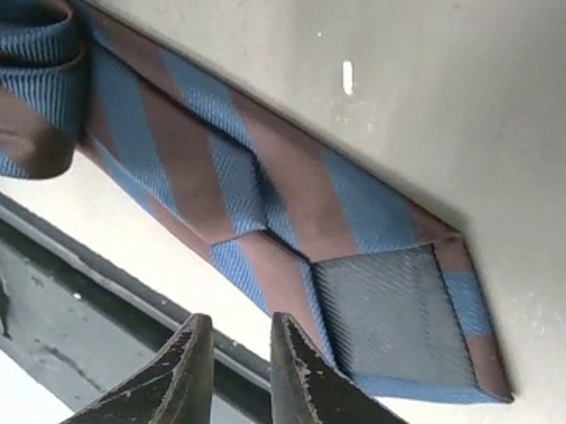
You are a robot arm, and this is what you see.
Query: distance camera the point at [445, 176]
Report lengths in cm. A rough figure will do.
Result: 15 centimeters
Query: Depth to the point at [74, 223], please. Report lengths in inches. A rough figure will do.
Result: 11 inches
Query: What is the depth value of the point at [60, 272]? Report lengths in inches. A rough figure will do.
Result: 12 inches
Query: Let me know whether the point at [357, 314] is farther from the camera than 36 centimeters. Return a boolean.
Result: false
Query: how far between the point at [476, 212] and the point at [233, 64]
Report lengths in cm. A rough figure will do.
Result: 8 centimeters
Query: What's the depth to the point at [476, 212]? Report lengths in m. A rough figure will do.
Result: 0.14 meters
